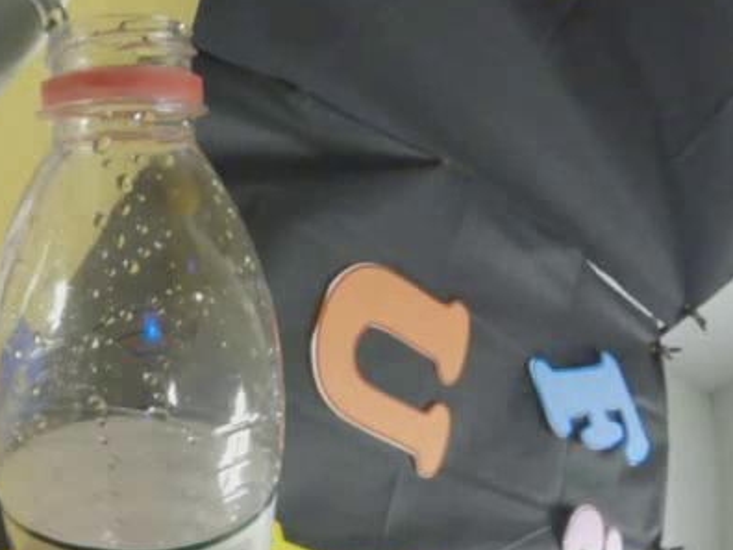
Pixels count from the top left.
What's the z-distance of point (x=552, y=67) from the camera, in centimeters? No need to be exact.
96
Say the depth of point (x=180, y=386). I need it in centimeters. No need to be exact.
10
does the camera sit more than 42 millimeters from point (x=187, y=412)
Yes
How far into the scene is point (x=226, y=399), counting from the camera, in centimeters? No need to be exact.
10
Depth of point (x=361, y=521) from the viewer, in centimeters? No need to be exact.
72
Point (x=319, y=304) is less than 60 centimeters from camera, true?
No
